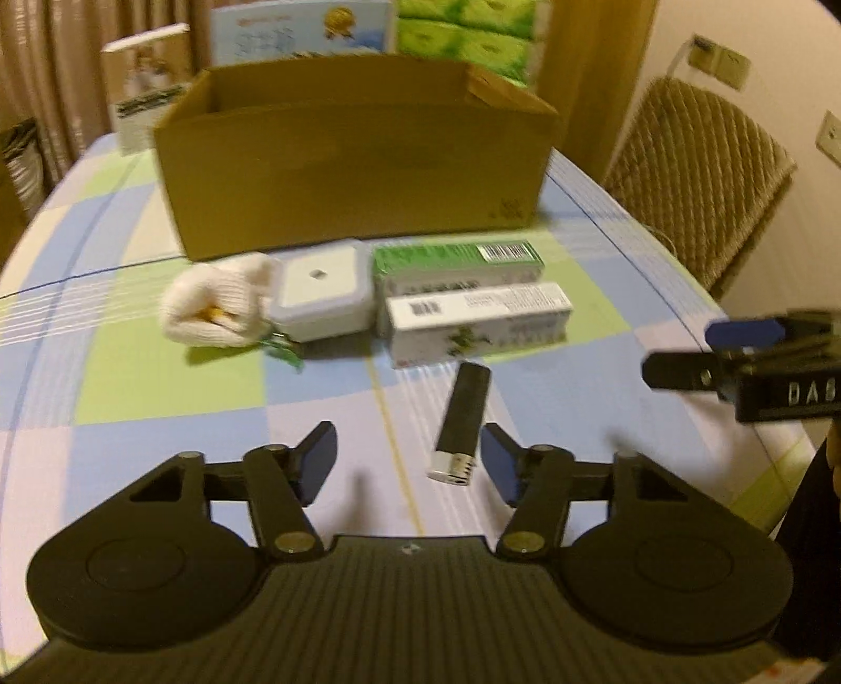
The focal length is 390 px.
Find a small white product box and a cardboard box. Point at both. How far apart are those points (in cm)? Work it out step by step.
Small white product box: pixel (483, 321), depth ≈ 24.1 cm
Cardboard box: pixel (281, 153), depth ≈ 25.5 cm
Gap across the image ≈ 18.7 cm
Depth gap = 25.5 − 24.1 = 1.4 cm
Distance = √(gap across the image² + depth gap²) = √(18.7² + 1.4²) = 18.8 cm
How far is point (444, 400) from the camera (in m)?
0.242
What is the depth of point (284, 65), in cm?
35.8
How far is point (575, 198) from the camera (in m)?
0.449
